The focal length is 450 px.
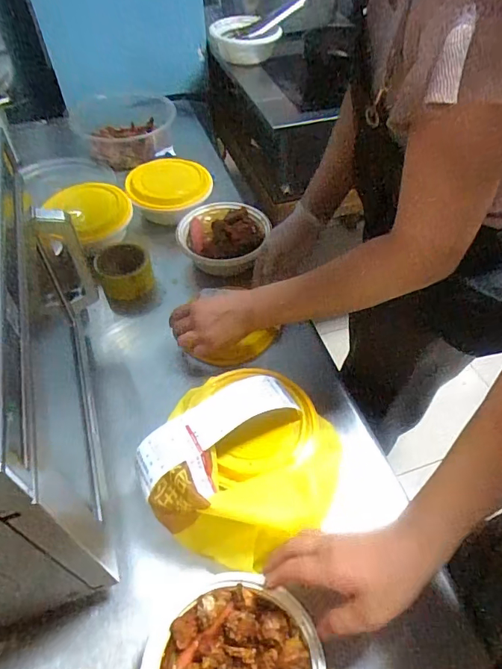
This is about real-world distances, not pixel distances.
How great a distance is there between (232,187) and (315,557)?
81.5 cm

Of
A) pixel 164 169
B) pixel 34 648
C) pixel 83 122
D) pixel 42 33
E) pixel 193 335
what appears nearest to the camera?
pixel 34 648

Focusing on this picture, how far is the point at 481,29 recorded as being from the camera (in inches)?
13.26

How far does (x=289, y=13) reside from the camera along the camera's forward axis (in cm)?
100.8

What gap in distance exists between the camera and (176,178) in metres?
0.890

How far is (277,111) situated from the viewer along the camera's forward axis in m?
1.172

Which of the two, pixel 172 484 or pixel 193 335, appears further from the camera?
pixel 193 335

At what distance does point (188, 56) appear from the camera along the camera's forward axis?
1076mm

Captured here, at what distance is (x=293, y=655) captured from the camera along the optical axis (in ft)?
1.371

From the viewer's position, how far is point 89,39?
106.7 centimetres

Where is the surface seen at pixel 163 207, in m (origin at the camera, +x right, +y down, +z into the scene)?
(-0.164, -0.239, 0.865)

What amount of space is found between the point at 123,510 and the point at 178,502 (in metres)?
0.129

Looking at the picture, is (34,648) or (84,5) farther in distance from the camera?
(84,5)

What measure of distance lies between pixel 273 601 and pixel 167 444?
196 millimetres

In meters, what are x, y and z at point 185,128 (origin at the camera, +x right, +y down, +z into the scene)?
(-0.144, -0.454, 1.019)

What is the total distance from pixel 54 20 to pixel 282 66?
0.495 meters

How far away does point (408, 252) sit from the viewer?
509 mm

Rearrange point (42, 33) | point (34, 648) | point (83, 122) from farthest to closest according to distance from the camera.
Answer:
point (83, 122) → point (42, 33) → point (34, 648)

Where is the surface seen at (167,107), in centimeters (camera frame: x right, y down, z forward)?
(-20.1, -54.9, 111.9)

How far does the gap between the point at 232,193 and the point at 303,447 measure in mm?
664

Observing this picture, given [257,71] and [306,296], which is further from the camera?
[257,71]

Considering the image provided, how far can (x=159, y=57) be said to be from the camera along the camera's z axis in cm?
108.1

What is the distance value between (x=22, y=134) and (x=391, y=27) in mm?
846
